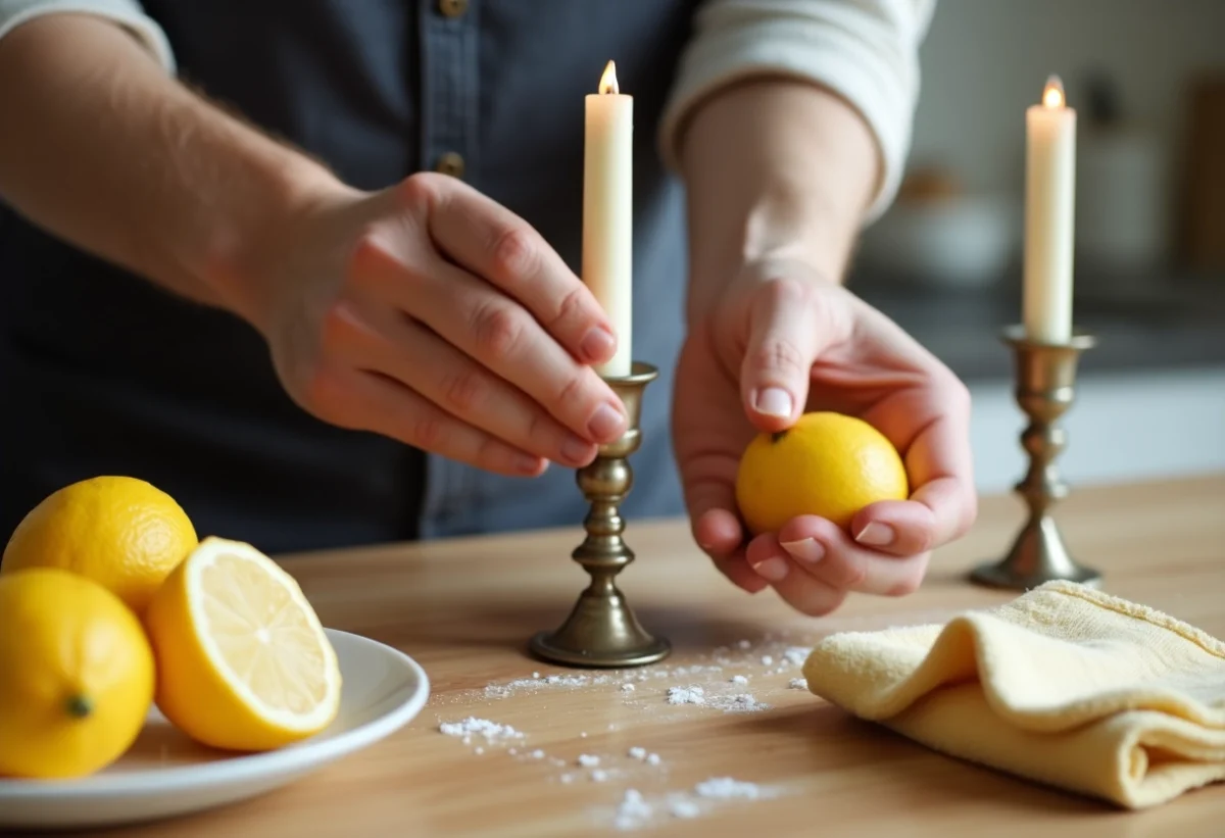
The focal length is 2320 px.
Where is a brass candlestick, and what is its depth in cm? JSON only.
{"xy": [606, 555], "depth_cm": 93.7}
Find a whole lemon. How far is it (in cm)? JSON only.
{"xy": [817, 472], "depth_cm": 93.1}
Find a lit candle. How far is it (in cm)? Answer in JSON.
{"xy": [608, 211], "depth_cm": 90.9}
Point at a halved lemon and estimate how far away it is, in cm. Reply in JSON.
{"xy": [241, 652], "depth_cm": 76.2}
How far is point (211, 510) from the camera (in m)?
1.257
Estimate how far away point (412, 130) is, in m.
1.220
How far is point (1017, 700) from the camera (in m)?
0.784
